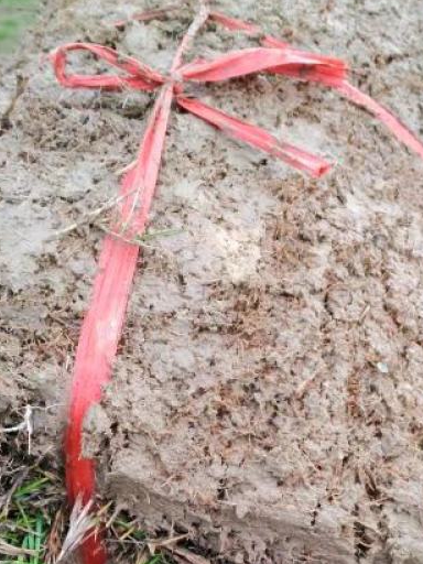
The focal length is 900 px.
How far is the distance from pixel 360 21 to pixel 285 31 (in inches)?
13.7

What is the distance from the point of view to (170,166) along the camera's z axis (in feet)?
6.91

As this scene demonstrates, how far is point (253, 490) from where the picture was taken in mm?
1594

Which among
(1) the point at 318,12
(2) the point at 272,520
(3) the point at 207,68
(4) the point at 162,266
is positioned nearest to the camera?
(2) the point at 272,520

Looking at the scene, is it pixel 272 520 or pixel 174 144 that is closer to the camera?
pixel 272 520

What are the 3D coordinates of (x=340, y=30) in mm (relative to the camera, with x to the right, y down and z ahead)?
(405, -775, 2887)

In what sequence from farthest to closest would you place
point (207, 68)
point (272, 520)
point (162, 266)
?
point (207, 68) → point (162, 266) → point (272, 520)

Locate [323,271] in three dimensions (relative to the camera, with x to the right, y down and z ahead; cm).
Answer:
(24, -2, 197)

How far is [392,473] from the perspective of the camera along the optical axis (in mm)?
1687

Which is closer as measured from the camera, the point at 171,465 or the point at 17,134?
the point at 171,465

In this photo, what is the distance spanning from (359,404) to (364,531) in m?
0.27

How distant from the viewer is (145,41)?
8.53 ft

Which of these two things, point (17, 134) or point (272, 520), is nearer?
point (272, 520)

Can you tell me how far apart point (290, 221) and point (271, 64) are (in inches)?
20.2

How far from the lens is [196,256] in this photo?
1.92 meters

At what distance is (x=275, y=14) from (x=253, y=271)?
1232 millimetres

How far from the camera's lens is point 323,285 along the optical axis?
76.5 inches

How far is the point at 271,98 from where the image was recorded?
2.45 m

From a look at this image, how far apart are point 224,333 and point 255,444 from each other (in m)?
0.26

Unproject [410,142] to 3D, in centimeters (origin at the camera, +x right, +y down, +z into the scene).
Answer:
(57, -40, 263)

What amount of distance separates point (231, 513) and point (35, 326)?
0.53 metres

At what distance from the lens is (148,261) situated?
189 centimetres

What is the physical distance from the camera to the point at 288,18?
2.86 meters
